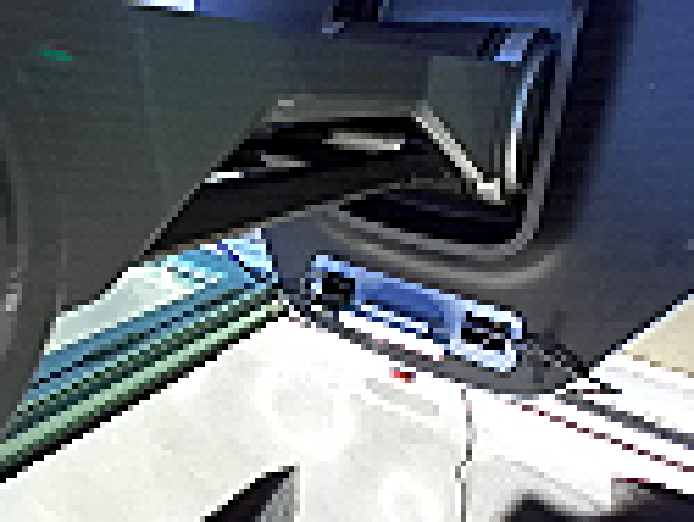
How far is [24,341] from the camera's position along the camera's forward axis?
0.113 meters

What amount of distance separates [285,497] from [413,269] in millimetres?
378

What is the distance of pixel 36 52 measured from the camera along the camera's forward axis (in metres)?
0.109

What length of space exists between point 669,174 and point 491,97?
0.467 ft

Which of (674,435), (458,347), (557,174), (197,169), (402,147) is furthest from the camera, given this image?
(674,435)

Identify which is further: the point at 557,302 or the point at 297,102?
the point at 557,302

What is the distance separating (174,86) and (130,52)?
0.015 meters

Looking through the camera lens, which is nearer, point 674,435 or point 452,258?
point 452,258

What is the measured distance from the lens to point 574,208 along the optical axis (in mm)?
373

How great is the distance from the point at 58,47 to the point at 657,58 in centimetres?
36.1

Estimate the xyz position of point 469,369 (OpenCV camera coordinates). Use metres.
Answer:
(0.113, 0.100, 0.455)

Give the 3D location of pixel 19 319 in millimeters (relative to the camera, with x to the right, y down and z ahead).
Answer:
(-68, 12, 110)

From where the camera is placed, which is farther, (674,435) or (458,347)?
(674,435)

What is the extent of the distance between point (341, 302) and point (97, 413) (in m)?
0.441

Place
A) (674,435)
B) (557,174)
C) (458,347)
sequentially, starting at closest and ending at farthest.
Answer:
(557,174) < (458,347) < (674,435)

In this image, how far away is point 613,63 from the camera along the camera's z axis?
0.343 meters

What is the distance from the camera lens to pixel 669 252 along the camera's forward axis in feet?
1.119

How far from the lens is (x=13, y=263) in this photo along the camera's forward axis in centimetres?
10.5

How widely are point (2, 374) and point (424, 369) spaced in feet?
1.409

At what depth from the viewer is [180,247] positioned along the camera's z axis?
0.180 metres

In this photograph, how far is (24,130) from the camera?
10.5 cm

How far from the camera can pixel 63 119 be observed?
0.116m

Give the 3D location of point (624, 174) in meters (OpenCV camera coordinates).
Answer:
(0.201, -0.063, 0.350)
